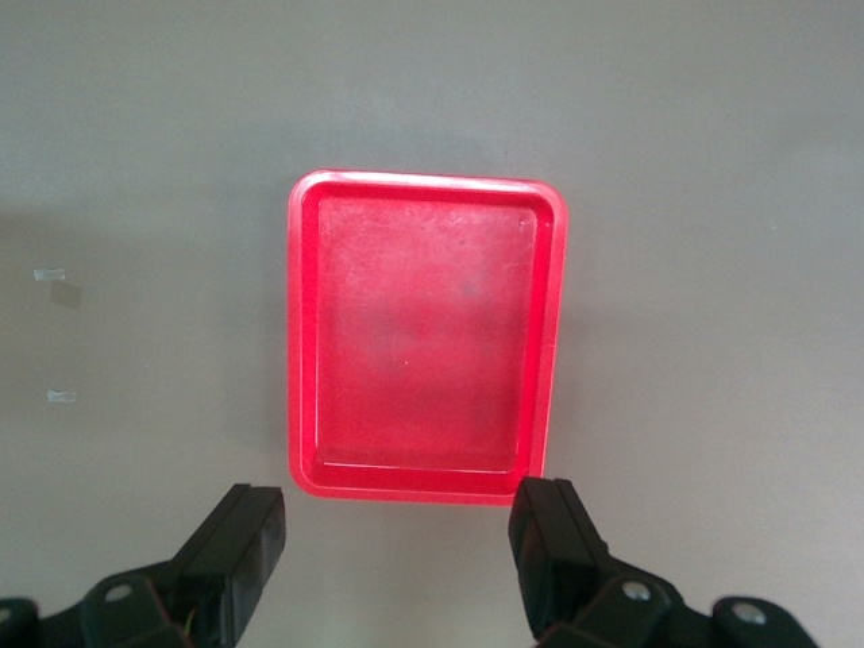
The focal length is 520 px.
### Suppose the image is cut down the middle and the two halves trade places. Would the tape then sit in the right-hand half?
Yes

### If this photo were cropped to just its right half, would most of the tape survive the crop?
No

